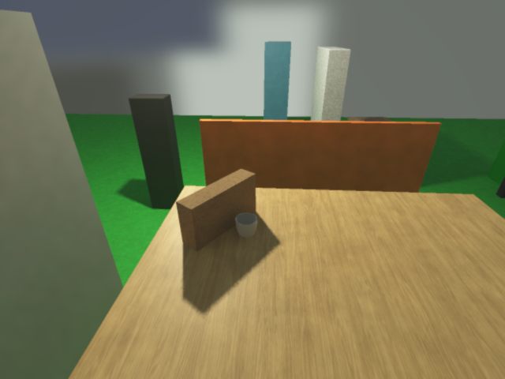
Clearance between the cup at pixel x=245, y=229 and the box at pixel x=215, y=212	1.5 cm
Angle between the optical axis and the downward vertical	61 deg
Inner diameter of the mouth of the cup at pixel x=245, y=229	4.9 cm
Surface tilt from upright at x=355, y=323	90 deg
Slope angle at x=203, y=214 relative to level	90 deg
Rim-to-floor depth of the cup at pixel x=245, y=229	3.9 cm
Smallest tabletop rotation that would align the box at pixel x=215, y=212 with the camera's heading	39 deg
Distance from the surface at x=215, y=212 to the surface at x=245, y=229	8.3 cm
